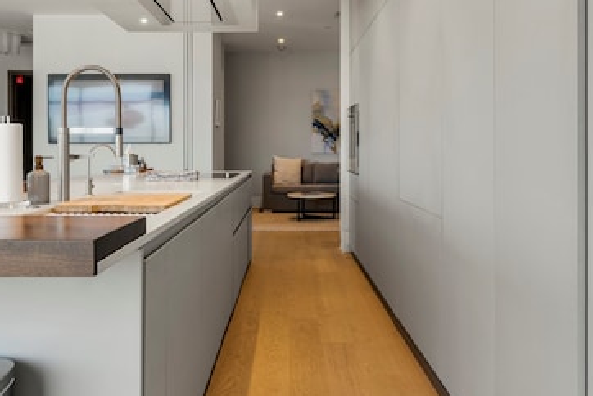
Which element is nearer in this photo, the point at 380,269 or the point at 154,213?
the point at 154,213

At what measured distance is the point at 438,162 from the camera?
2.41m

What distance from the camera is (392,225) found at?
3457mm

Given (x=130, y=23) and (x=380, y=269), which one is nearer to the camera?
(x=380, y=269)

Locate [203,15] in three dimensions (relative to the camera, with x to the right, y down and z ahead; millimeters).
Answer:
(-786, -1555, 4602)

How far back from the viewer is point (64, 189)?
82.1 inches

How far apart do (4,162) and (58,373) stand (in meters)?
0.70

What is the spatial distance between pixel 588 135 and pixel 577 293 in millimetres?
360

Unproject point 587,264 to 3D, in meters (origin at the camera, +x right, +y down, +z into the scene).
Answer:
(0.65, 0.15, 1.25)

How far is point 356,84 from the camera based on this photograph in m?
5.15

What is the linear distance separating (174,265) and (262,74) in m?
9.25

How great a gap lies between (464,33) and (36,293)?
1662 mm

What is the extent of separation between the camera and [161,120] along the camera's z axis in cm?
716

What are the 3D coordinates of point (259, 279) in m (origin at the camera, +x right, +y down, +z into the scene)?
(-0.30, 0.66, 4.60)

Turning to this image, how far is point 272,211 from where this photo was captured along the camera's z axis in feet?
32.2

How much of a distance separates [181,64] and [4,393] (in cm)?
639

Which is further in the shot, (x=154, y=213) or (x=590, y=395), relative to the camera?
(x=154, y=213)

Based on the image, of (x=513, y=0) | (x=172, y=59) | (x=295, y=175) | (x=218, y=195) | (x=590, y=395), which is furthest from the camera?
(x=295, y=175)

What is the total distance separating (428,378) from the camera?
2600 millimetres

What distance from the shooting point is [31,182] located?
6.06 feet

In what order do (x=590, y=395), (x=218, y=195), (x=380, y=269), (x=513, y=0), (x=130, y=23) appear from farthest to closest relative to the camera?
(x=130, y=23) > (x=380, y=269) > (x=218, y=195) > (x=513, y=0) > (x=590, y=395)

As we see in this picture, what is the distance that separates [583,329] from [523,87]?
2.14ft

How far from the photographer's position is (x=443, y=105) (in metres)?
2.33
